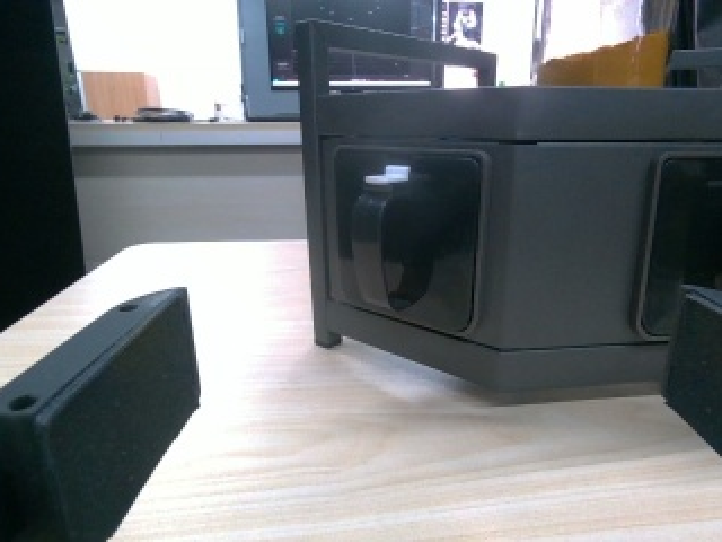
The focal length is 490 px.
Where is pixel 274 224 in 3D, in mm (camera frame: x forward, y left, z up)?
(1632, 285, 152)

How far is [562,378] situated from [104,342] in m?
0.22

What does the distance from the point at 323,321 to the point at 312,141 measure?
0.11 meters

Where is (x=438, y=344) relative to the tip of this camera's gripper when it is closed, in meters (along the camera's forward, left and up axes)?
(0.149, -0.028, -0.032)

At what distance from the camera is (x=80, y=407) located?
0.07 metres

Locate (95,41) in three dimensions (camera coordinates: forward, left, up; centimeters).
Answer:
(360.0, 191.1, 165.5)

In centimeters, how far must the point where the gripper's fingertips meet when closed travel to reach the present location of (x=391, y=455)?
13.3

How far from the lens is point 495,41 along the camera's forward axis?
69.83 inches

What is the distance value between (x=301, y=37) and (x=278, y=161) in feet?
4.37

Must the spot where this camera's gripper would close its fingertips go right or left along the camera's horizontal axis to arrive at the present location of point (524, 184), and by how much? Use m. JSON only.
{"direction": "right", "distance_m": 0.059}

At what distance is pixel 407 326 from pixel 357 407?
52 mm

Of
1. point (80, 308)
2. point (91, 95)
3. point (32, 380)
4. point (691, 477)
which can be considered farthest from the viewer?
point (91, 95)

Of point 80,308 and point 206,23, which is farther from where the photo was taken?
point 206,23

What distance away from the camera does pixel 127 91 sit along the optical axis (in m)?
3.39

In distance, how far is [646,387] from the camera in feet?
0.91

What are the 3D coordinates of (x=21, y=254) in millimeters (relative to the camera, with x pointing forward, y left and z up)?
(1264, 855, 43)

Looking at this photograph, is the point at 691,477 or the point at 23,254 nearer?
the point at 691,477

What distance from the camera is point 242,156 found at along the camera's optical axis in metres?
1.55

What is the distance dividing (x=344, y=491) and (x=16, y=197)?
135.7 centimetres

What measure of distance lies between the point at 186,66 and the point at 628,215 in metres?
3.89

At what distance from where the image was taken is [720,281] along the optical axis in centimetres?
22.8

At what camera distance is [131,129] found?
1477mm

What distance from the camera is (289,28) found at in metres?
1.77

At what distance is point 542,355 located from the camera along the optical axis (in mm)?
240

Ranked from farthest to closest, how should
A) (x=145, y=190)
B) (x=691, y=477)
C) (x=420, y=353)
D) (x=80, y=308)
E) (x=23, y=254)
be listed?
(x=145, y=190)
(x=23, y=254)
(x=80, y=308)
(x=420, y=353)
(x=691, y=477)

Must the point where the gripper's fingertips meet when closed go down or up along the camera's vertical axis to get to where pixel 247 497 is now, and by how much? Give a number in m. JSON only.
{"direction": "down", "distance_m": 0.083}

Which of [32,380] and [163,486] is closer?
[32,380]
